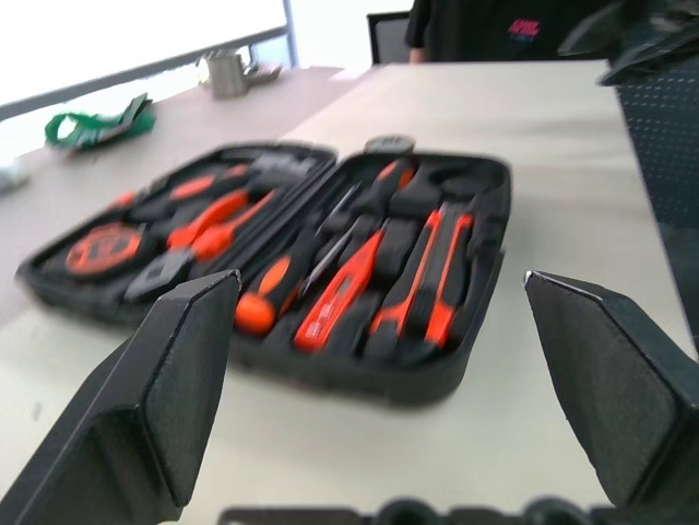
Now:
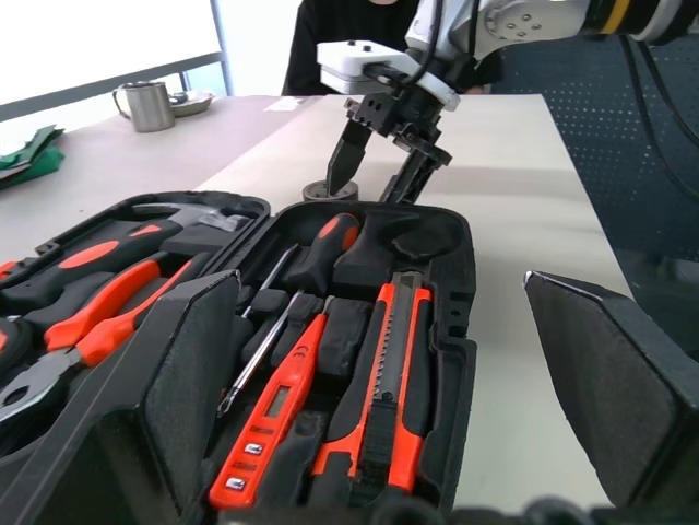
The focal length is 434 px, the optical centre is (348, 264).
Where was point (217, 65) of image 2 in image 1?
[284, 38]
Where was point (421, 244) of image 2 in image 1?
[466, 184]
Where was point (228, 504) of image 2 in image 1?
[307, 345]
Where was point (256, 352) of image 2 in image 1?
[327, 255]
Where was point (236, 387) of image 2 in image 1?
[310, 279]
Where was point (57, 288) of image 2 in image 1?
[171, 209]
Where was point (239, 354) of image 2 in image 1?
[313, 258]
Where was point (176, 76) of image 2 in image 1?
[246, 49]
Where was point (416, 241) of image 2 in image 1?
[463, 182]
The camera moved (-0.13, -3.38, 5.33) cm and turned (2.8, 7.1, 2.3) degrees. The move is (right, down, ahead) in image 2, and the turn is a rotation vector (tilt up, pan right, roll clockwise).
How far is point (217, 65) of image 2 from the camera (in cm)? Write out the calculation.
Match in image 1: (284, 38)
Lens distortion: small
With the camera's turn undone = (284, 38) rotated by (-2.8, -7.1, -2.3) degrees = (221, 62)
Parallax in x = 221 - 217 = 4 px, too small to triangulate
Depth ~ 140.5 cm
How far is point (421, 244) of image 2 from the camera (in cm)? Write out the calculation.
Match in image 1: (466, 184)
Lens distortion: small
With the camera's turn undone = (466, 184) rotated by (-2.8, -7.1, -2.3) degrees = (406, 204)
Parallax in y = 204 - 244 = -40 px
Pixels from centre = 204 - 264 = -60 px
Depth = (focal length * move down - pixels from centre * move ahead) / parallax = (434 * (-3.38) - (-60) * 5.33) / (-40) = (-1466.92 - (-319.8)) / (-40) = -1147.12 / (-40) = 28.7 cm
